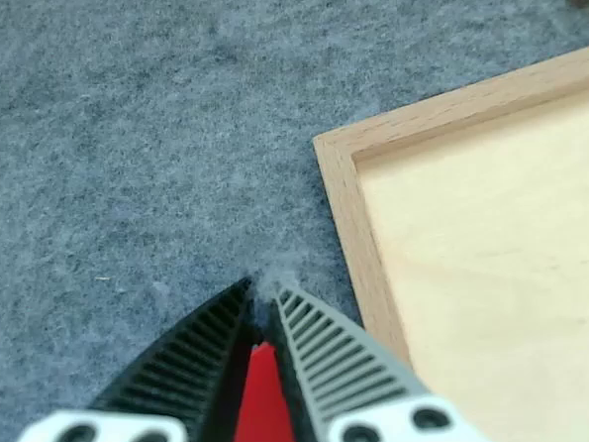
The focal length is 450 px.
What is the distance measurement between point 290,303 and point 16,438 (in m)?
0.112

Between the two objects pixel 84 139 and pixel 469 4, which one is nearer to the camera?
pixel 469 4

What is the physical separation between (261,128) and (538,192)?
87 mm

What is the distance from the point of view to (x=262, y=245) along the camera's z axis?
0.474 feet

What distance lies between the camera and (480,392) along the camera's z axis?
0.119 metres

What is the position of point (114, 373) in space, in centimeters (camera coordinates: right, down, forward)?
(-5.9, 5.0, 14.7)

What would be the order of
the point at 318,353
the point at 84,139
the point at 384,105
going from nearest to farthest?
the point at 318,353 < the point at 384,105 < the point at 84,139

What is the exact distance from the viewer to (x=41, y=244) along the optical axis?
6.37 inches

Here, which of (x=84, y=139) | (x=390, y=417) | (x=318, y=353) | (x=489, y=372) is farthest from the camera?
(x=84, y=139)

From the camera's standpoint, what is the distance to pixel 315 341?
0.100 metres

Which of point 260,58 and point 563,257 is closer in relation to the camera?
point 563,257

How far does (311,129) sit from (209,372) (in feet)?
0.284

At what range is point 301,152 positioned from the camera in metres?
0.148

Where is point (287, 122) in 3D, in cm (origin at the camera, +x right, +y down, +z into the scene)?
(-0.2, -3.3, 15.1)

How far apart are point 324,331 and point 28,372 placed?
4.45 inches

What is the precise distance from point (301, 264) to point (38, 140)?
0.379ft

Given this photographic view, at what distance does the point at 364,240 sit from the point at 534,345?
5.2 centimetres

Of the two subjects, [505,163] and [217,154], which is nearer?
[505,163]

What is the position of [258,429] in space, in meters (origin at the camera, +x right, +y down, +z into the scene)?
(-0.010, 0.059, 0.128)

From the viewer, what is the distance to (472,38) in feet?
0.469

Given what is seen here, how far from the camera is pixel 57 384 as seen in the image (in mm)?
150

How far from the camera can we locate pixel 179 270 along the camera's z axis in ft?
0.488

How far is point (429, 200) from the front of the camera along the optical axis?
0.442 feet
